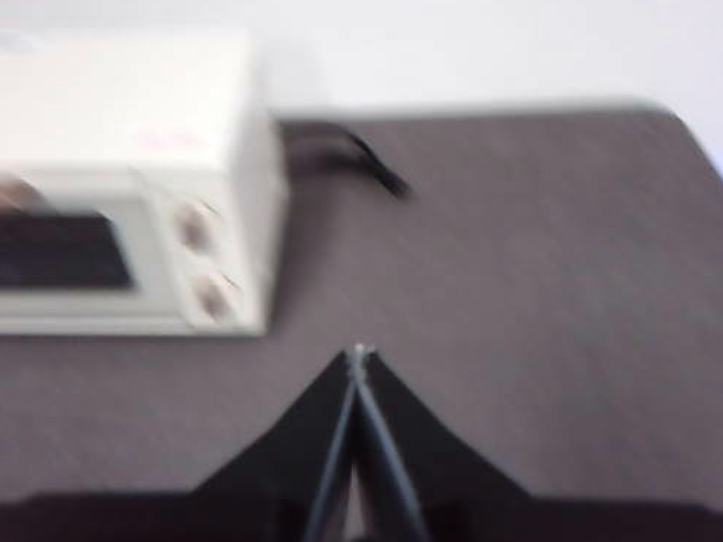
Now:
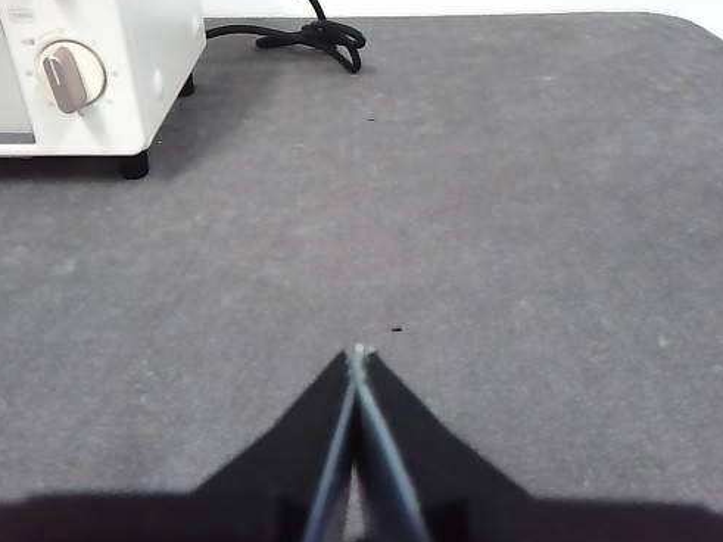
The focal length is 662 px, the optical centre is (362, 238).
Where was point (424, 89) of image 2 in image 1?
[453, 220]
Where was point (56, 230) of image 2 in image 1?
[208, 390]
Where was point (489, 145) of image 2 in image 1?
[501, 291]
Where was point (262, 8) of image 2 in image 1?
[319, 111]
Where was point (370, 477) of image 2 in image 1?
on the gripper
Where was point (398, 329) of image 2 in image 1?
hidden
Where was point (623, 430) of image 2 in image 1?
out of view
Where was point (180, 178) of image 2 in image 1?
[281, 334]
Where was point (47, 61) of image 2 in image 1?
[203, 296]
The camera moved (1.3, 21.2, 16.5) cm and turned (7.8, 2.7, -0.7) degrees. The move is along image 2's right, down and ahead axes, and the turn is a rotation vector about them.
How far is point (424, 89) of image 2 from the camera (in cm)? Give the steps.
In image 1: (453, 220)
Lens distortion: small
Without the rotation = (453, 220) rotated by (-7.8, -2.7, 0.7) degrees = (421, 311)
Disparity in y = 311 - 89 = 222 px
Pixels from centre = 311 - 238 = 73 px
Depth = (focal length × move down - pixels from centre × move ahead) / disparity = (662 × 21.2 - 73 × 16.5) / 222 = (14034.4 - 1204.5) / 222 = 12829.9 / 222 = 57.8 cm
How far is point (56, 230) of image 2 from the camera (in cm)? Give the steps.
In image 1: (208, 390)
Lens distortion: small
Without the rotation = (208, 390) rotated by (-7.8, -2.7, 0.7) degrees = (165, 489)
Disparity in y = 489 - 230 = 259 px
Pixels from centre = 489 - 238 = 251 px
Depth = (focal length × move down - pixels from centre × move ahead) / disparity = (662 × 21.2 - 251 × 16.5) / 259 = (14034.4 - 4141.5) / 259 = 9892.9 / 259 = 38.2 cm
